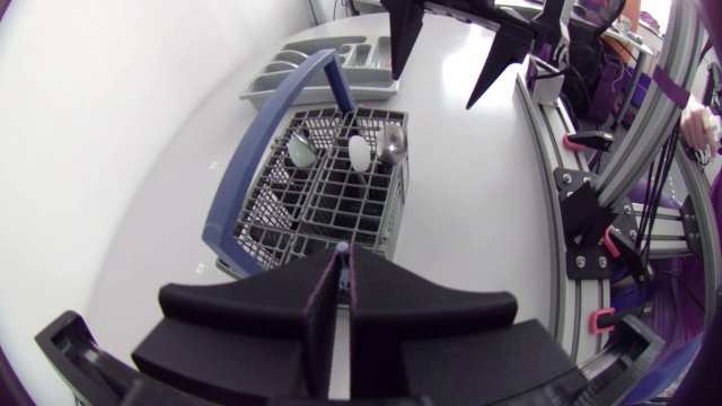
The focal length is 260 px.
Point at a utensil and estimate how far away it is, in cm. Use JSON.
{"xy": [392, 141], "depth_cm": 21.3}
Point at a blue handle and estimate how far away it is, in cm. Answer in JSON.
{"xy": [237, 179], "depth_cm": 13.8}
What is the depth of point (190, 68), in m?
0.639
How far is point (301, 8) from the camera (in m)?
1.163
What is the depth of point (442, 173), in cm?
36.3
